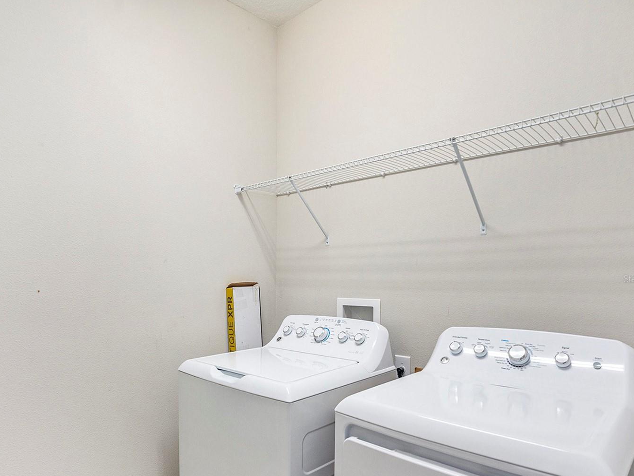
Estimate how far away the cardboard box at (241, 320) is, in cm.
213.3
